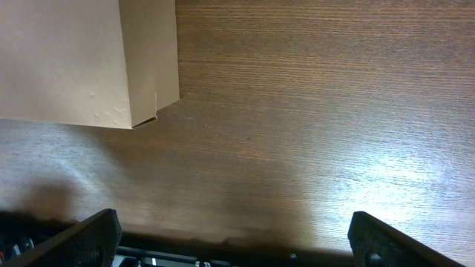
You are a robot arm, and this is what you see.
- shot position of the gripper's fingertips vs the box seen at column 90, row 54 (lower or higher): Lower
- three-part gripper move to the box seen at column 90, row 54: Left: 10 cm, then up: 5 cm, then forward: 10 cm
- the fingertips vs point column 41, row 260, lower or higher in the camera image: Higher
